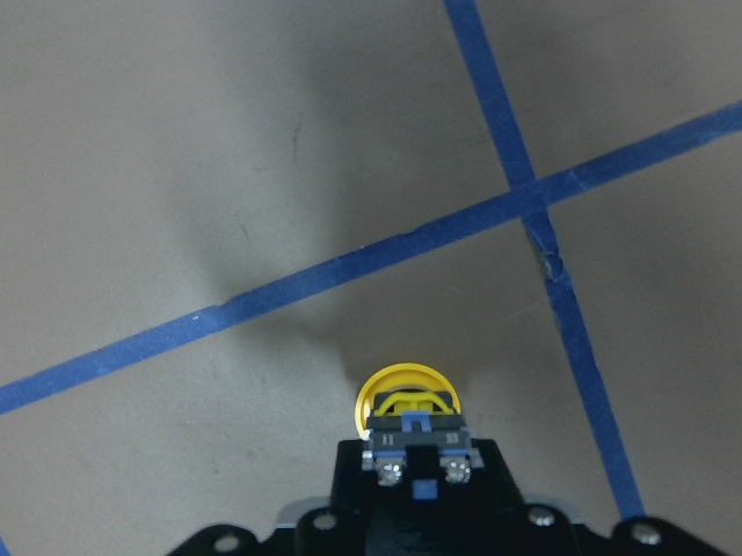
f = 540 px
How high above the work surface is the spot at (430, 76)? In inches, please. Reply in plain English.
It's 0.0 inches up.

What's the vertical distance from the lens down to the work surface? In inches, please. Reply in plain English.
It's 7.8 inches up.

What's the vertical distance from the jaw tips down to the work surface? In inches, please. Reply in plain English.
The tips are 1.9 inches up.

